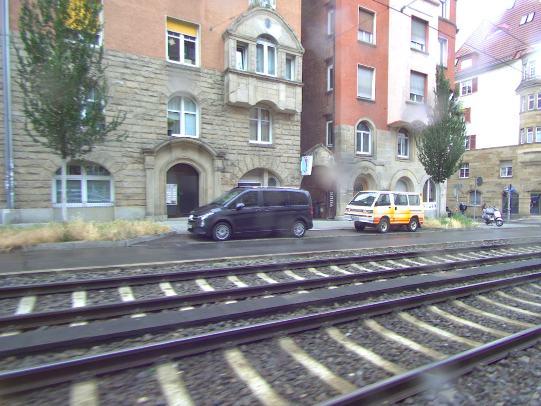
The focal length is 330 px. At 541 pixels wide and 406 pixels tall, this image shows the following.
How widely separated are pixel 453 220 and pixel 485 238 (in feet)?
20.4

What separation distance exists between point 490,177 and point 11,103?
42941mm

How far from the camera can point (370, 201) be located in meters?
15.3

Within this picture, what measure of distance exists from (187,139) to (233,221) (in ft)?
18.7

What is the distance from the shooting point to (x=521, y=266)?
7.89 meters

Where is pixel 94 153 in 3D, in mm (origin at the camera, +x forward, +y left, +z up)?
(13801, 7212, 1931)

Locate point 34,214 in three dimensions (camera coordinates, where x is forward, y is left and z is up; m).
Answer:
(12.84, 8.97, -0.41)

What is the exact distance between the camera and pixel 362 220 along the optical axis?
16156 millimetres

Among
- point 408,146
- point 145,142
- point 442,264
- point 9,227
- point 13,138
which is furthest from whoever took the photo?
point 408,146

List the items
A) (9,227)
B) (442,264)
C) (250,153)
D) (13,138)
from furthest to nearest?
1. (250,153)
2. (13,138)
3. (9,227)
4. (442,264)

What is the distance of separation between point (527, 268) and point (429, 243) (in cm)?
333

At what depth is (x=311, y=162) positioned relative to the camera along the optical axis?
63.0 ft

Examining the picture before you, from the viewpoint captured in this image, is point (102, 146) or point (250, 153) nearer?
point (102, 146)

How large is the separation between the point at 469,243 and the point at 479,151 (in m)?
33.5

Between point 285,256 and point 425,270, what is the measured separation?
316 centimetres

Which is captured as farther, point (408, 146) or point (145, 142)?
point (408, 146)

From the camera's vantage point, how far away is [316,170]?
72.8 ft

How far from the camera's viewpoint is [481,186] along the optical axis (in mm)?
38526

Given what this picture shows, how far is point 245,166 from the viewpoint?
1714 centimetres

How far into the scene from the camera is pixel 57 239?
9171 millimetres

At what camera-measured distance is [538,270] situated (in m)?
7.14

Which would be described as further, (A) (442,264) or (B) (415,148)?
(B) (415,148)

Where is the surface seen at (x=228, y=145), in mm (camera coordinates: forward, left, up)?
(16649, 2117, 2764)
